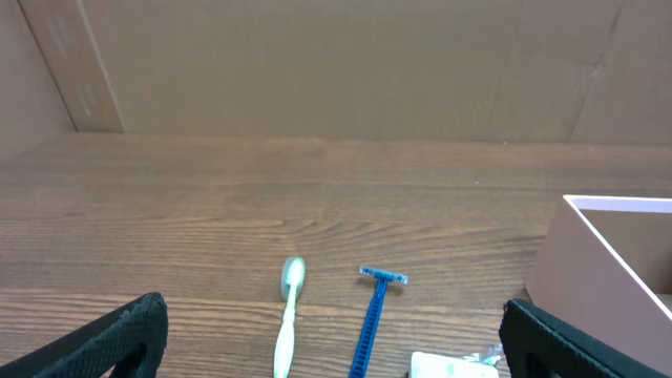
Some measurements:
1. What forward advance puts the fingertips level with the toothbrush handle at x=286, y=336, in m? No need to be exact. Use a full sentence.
The gripper's remaining advance to be level with the toothbrush handle at x=286, y=336 is 0.11 meters.
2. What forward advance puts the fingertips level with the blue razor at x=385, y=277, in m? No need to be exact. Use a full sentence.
The gripper's remaining advance to be level with the blue razor at x=385, y=277 is 0.17 meters.
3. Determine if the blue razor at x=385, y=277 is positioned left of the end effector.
no
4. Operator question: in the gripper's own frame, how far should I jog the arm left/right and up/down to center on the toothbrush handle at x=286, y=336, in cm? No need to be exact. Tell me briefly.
Go 4 centimeters left and 14 centimeters down.
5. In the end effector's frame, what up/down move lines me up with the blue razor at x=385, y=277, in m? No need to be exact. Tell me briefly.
Shift 0.14 meters down.
